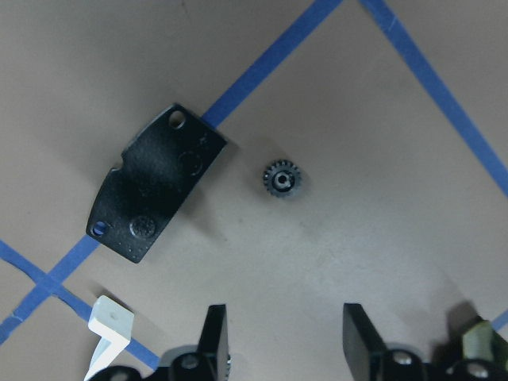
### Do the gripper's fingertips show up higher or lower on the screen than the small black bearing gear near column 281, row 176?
The gripper's fingertips are lower in the image.

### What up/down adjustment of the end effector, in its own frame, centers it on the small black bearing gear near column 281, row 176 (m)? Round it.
The gripper should go 0.06 meters up.

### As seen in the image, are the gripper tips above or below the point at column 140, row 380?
The gripper tips appear above the point at column 140, row 380 in the image.

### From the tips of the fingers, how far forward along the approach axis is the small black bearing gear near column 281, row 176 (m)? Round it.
Close to 0.06 meters.

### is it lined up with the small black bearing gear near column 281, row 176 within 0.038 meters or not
no

